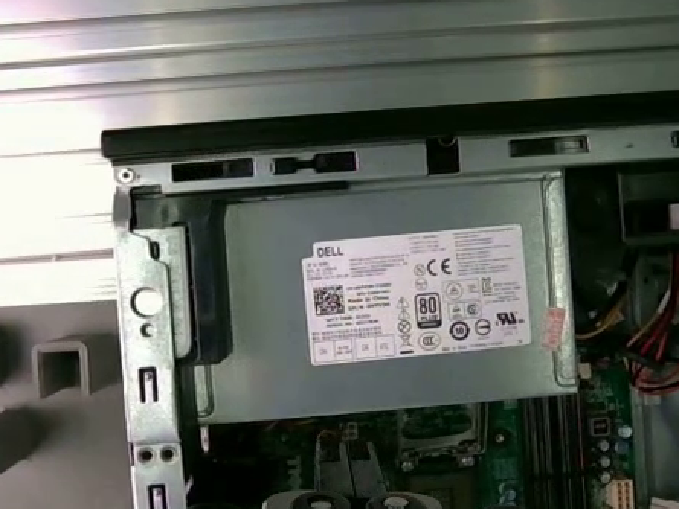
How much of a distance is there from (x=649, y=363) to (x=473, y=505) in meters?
0.127

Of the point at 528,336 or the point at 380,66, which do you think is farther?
the point at 380,66

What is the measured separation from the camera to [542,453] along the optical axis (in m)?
0.354

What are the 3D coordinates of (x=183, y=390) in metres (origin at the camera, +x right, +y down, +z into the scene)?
(-0.052, 0.046, 0.200)

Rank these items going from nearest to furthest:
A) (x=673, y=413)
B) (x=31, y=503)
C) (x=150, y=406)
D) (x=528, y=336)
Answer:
(x=150, y=406)
(x=528, y=336)
(x=31, y=503)
(x=673, y=413)

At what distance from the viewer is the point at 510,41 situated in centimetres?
37.5

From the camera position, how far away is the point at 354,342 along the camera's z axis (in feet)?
0.691

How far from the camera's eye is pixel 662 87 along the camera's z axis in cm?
38.0

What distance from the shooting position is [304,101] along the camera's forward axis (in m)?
0.368

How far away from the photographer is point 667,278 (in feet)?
1.179

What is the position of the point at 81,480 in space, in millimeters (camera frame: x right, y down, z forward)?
(-155, 136, 353)

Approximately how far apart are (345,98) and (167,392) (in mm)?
233

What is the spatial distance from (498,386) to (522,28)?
25.2 cm

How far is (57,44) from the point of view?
36.3 centimetres

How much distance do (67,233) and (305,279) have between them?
21.7cm

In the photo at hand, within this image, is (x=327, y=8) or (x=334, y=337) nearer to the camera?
(x=334, y=337)

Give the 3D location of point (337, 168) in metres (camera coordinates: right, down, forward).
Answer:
(-0.001, -0.028, 0.202)

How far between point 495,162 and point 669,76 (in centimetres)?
24.5

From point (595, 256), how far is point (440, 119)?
0.212 meters

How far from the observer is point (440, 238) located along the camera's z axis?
0.212 metres

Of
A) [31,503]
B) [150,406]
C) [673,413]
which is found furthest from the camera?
[673,413]

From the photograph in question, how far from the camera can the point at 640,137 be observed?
0.206m

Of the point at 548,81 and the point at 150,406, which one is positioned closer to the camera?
the point at 150,406
